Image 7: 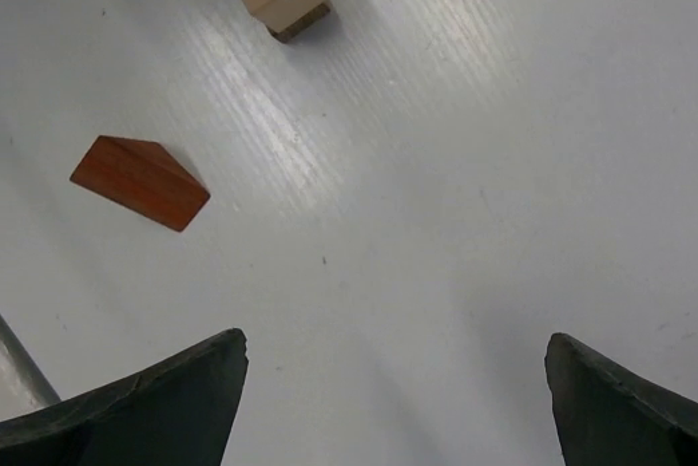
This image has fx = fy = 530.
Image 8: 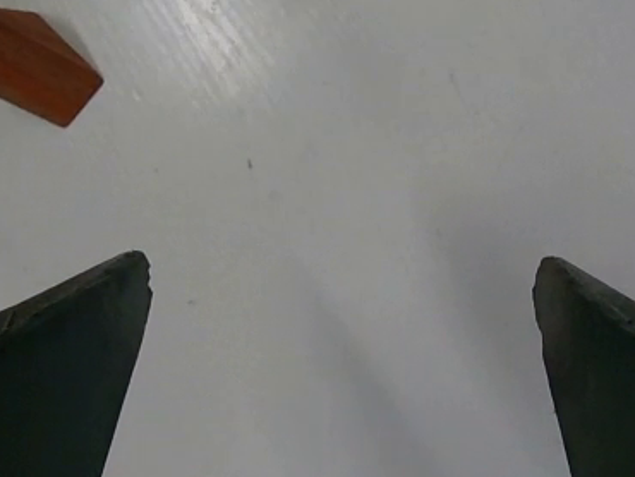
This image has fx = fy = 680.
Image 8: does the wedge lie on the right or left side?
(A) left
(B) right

A

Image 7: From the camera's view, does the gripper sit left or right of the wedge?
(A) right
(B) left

A

